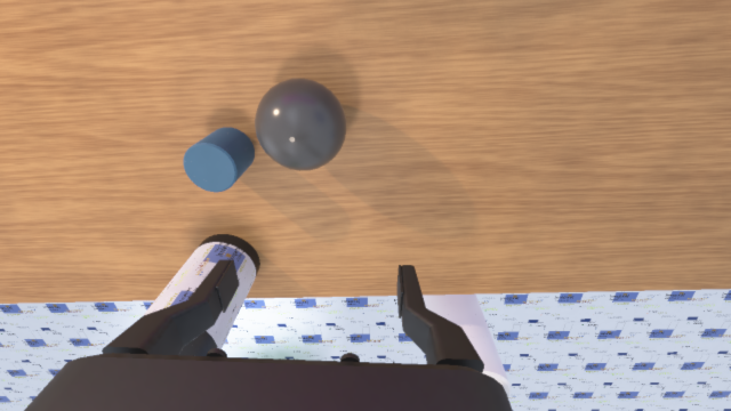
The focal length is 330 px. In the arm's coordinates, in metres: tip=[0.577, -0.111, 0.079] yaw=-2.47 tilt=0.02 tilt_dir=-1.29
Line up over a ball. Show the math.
Ball: at (300, 125)
Going straight down, the gripper lands at: (347, 142)
Error right in the image ≈ -0.026 m
Error up in the image ≈ 0.032 m
Image right, in the arm's axes = (cos(yaw), sin(yaw)) = (cos(-2.47), sin(-2.47)) = (-0.783, -0.622)
Image up, in the arm's axes = (-sin(yaw), cos(yaw)) = (0.622, -0.783)
Move = error right · image right + error up · image up = -0.026 · (-0.783, -0.622) + 0.032 · (0.622, -0.783) = (0.040, -0.009) m
Target = tip + move = (0.577, -0.111) + (0.040, -0.009) = (0.617, -0.120) m
Length of the move = √(0.040² + (-0.009)²) = 0.041 m
Lined up already (within 0.02 m)? 0.041 ≥ 0.02, so no
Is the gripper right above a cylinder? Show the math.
Cylinder: at (219, 159)
Going straight down, the gripper lands at: (347, 142)
Error right in the image ≈ -0.092 m
Error up in the image ≈ -0.001 m
Image right, in the arm's axes = (cos(yaw), sin(yaw)) = (cos(-2.47), sin(-2.47)) = (-0.783, -0.622)
Image up, in the arm's axes = (-sin(yaw), cos(yaw)) = (0.622, -0.783)
Move = error right · image right + error up · image up = -0.092 · (-0.783, -0.622) + (-0.001) · (0.622, -0.783) = (0.071, 0.058) m
Target = tip + move = (0.577, -0.111) + (0.071, 0.058) = (0.648, -0.053) m
Length of the move = √(0.071² + 0.058²) = 0.092 m
Lined up (within 0.02 m)? 0.092 ≥ 0.02, so no
